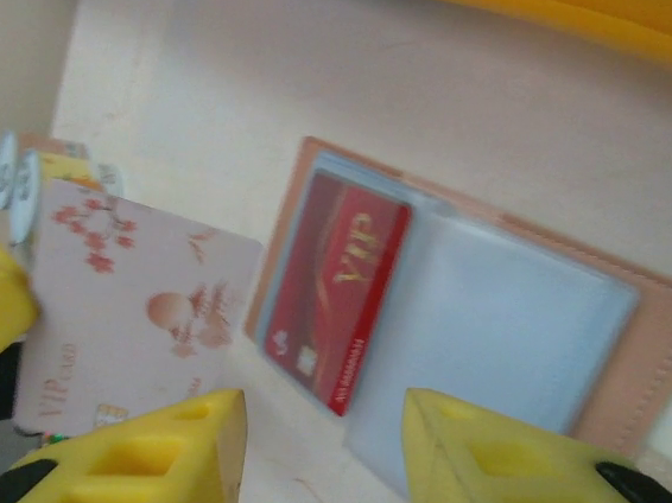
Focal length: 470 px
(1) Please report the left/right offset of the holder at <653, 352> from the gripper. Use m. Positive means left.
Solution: -0.080
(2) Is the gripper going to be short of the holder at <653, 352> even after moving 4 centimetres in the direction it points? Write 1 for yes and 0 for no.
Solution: 0
